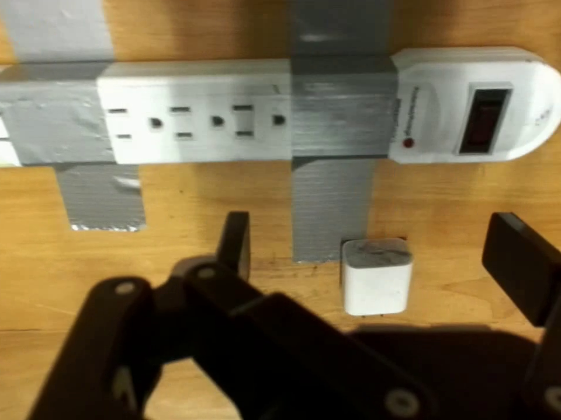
Between the spot at (235, 198) and the spot at (320, 74), what's closest to the camera?
=> The spot at (320, 74) is closer to the camera.
What depth does the camera see the spot at (416, 245) at? Answer in centimeters. No need to be exact.
=> 26 centimetres from the camera.
The spot at (546, 16) is how far from the camera? Answer in centimeters. No need to be exact.
=> The spot at (546, 16) sits about 19 centimetres away.
Depth reading at the spot at (92, 233)? Answer in centimeters. No need to be exact.
=> Roughly 26 centimetres from the viewpoint.
